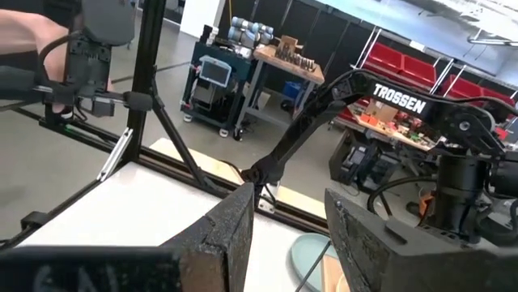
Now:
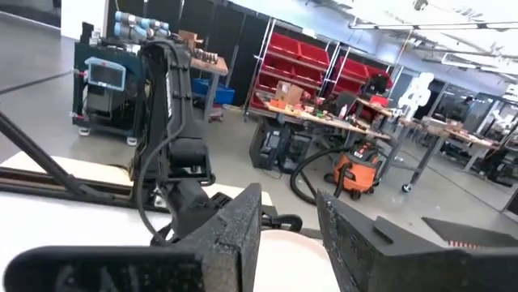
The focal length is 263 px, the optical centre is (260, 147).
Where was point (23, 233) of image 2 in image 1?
[165, 208]
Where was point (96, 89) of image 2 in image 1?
[204, 83]
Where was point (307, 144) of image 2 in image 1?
[393, 166]
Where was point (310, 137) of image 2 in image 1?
[398, 160]
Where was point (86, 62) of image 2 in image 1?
[200, 59]
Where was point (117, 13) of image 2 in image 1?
[234, 18]
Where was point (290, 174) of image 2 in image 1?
[369, 194]
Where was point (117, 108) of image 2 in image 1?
[216, 101]
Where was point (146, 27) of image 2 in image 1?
[255, 32]
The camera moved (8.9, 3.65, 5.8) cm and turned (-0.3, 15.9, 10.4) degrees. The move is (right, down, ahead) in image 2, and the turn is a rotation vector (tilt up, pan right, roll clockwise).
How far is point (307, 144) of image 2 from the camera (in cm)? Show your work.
Same point in image 1: (393, 166)
Lens distortion: small
Corrected for the turn = (393, 166) rotated by (0.3, -15.9, -10.4) degrees = (312, 147)
Parallax in x = 312 - 307 = 5 px, too small to triangulate
Depth by eye: about 313.6 cm
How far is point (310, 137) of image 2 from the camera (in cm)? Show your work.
Same point in image 1: (398, 160)
Lens distortion: small
Corrected for the turn = (398, 160) rotated by (0.3, -15.9, -10.4) degrees = (315, 141)
Parallax in x = 315 - 310 = 5 px, too small to triangulate
Depth by eye: about 311.9 cm
